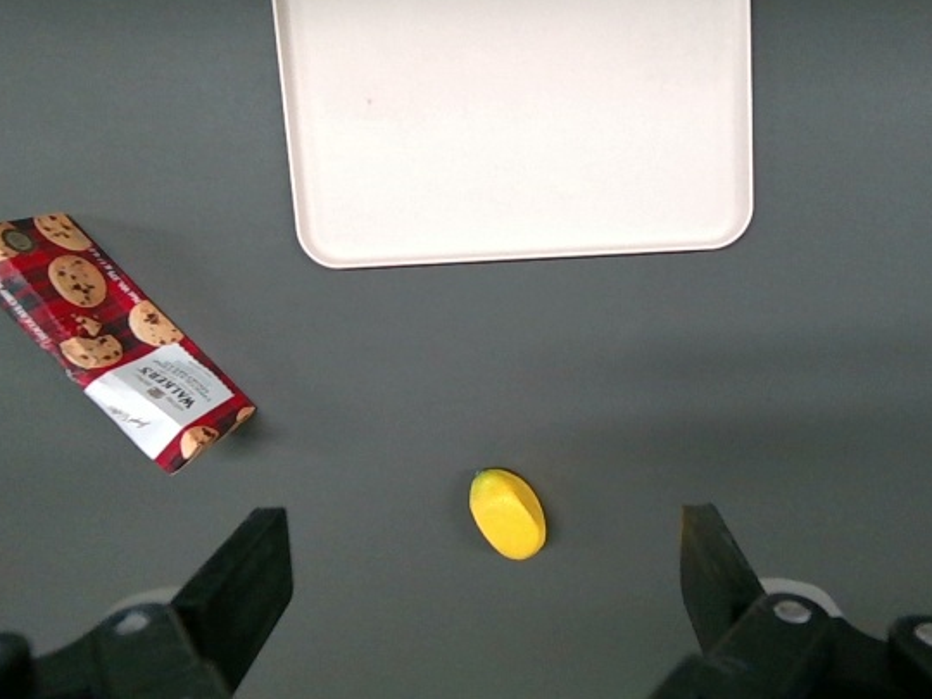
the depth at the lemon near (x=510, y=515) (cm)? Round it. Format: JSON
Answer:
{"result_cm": 56}
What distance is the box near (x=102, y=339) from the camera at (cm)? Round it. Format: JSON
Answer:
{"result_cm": 54}
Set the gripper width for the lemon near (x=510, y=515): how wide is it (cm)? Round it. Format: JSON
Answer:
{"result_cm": 6}
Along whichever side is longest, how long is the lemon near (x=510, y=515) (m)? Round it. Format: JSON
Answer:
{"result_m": 0.08}
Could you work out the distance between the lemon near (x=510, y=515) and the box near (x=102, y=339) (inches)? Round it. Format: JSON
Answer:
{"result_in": 14}
